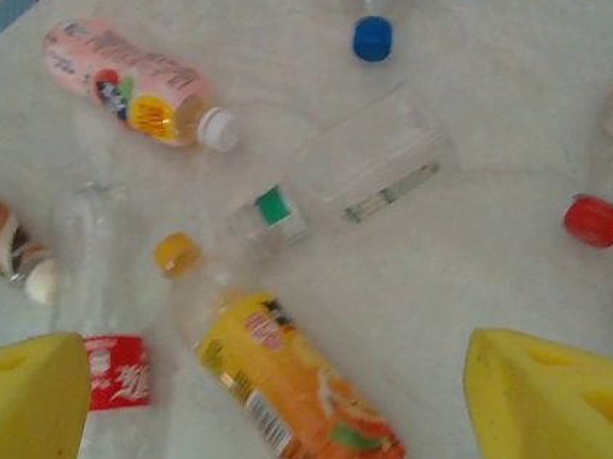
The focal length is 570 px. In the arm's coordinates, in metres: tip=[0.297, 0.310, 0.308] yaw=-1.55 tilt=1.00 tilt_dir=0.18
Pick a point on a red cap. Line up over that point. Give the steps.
Red cap: pixel (594, 222)
Going straight down, the gripper lands at: (385, 436)
Offset right in the image ≈ 0.130 m
Offset up in the image ≈ 0.109 m
Image right, in the arm's axes = (cos(yaw), sin(yaw)) = (cos(-1.55), sin(-1.55)) = (0.021, -1.000)
Image up, in the arm's axes = (-sin(yaw), cos(yaw)) = (1.000, 0.021)
Move = offset right × image right + offset up × image up = 0.130 × (0.021, -1.000) + 0.109 × (1.000, 0.021) = (0.112, -0.128) m
Target = tip + move = (0.297, 0.310) + (0.112, -0.128) = (0.409, 0.182) m
Distance to move = √(0.112² + (-0.128)²) = 0.170 m
Lined up before moving (within 0.02 m)? 0.170 ≥ 0.02, so no
